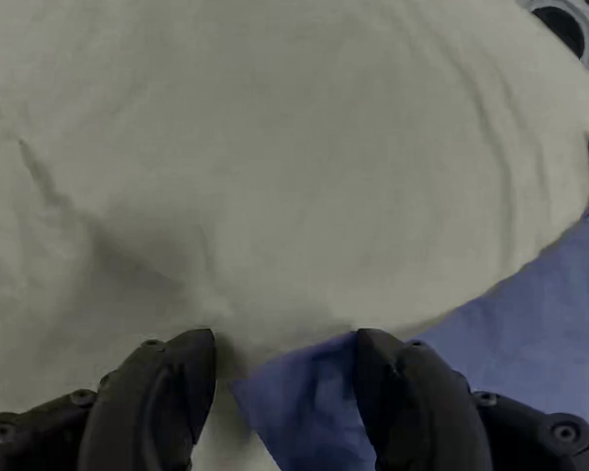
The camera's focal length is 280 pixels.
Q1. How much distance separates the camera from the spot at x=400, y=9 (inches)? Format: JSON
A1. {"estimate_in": 7.7}

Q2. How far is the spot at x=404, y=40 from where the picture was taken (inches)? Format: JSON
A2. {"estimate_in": 7.4}

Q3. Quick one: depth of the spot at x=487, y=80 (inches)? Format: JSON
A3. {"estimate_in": 7.7}

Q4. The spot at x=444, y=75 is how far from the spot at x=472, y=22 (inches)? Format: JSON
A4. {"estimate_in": 6.5}

